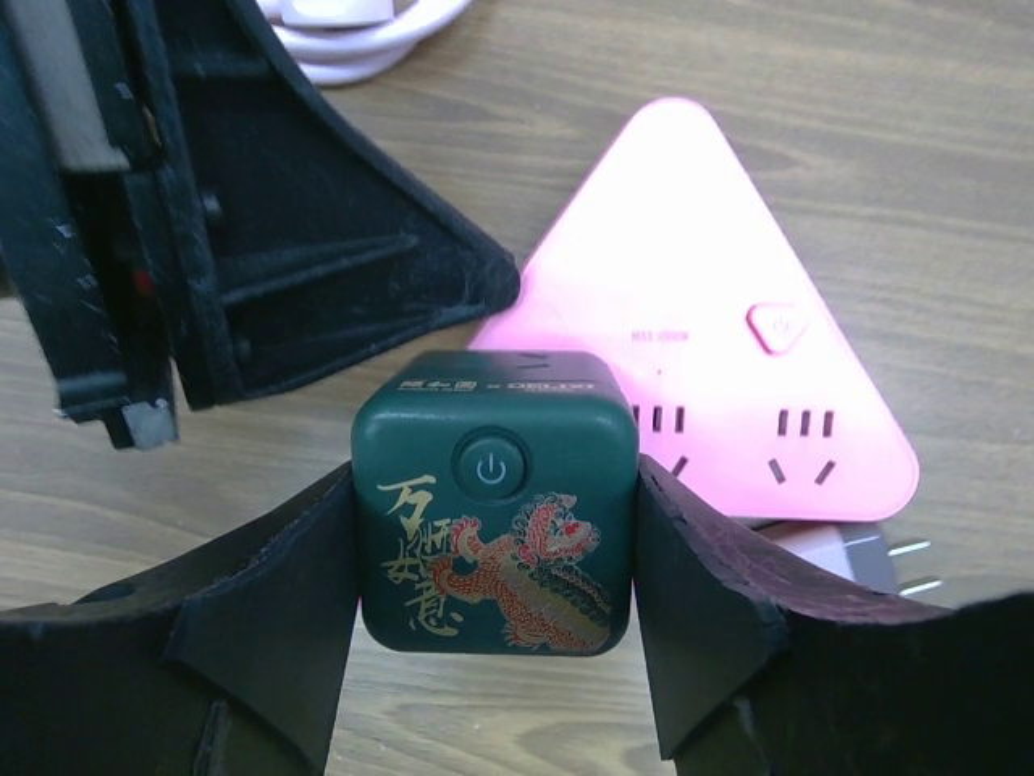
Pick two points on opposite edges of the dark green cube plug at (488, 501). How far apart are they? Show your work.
True span ≈ 5.4 cm
Edge pixels: (357, 498), (634, 506)
Span in pixels = √((634 - 357)² + (506 - 498)²) = 277 px
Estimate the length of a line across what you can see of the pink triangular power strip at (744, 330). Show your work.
True span ≈ 10.8 cm
Edge pixels: (564, 212), (905, 436)
Span in pixels = √((905 - 564)² + (436 - 212)²) = 408 px
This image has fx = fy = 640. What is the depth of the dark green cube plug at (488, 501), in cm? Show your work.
Depth = focal length × true span / span in pixels = 640 × 5.4 / 277 = 12.5 cm
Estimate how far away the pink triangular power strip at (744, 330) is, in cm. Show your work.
Depth = focal length × true span / span in pixels = 640 × 10.8 / 408 = 16.9 cm
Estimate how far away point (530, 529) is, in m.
0.125
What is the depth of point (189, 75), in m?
0.103
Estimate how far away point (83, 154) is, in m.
0.094
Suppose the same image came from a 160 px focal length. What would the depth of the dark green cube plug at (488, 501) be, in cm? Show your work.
Depth = focal length × true span / span in pixels = 160 × 5.4 / 277 = 3.1 cm
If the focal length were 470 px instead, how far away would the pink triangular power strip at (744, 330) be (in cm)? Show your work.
Depth = focal length × true span / span in pixels = 470 × 10.8 / 408 = 12.4 cm
